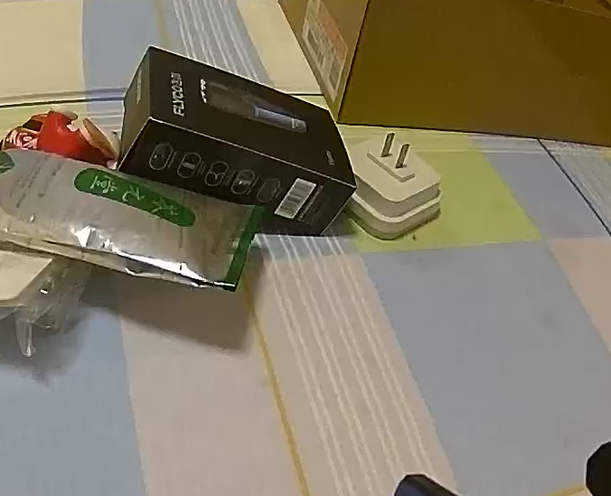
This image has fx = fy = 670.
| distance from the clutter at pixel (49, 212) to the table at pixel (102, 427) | 4.2 inches |
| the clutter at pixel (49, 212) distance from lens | 12.1 inches |
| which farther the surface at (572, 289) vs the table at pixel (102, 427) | The surface at (572, 289) |
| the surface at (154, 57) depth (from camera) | 14.8 inches |
